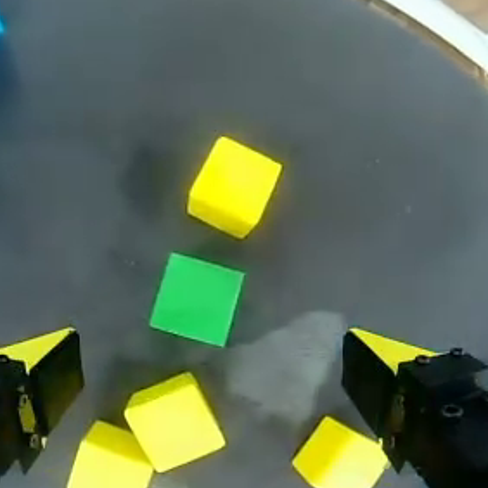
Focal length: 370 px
How wide does the small green cube at (198, 296) measure? (in millimeters) Reply in plain English.
My estimate is 29 millimeters.
How far would I have to move to get from the yellow cube at (170, 417) to the small green cube at (198, 296) in a straight line? (in millimeters) Reply in plain English.
Straight line: 48 millimeters.
